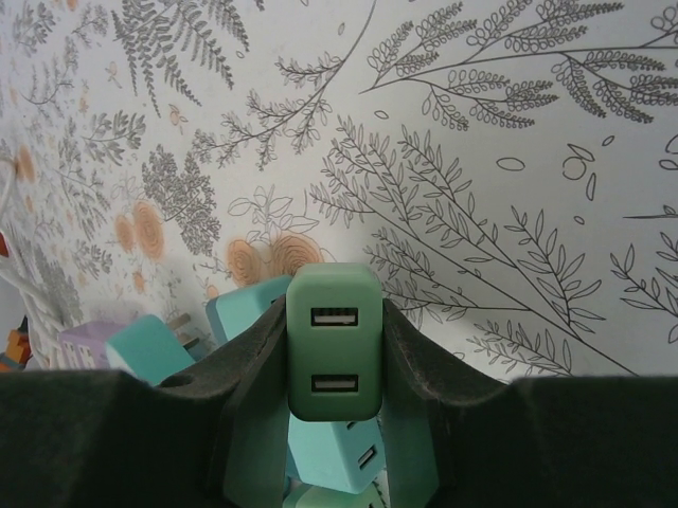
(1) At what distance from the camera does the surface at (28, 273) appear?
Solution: ~22 in.
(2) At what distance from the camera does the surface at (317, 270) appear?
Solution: ~5 in.
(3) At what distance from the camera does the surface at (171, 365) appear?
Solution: ~9 in.
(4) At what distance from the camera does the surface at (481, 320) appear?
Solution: ~5 in.
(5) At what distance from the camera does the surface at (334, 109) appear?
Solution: ~6 in.
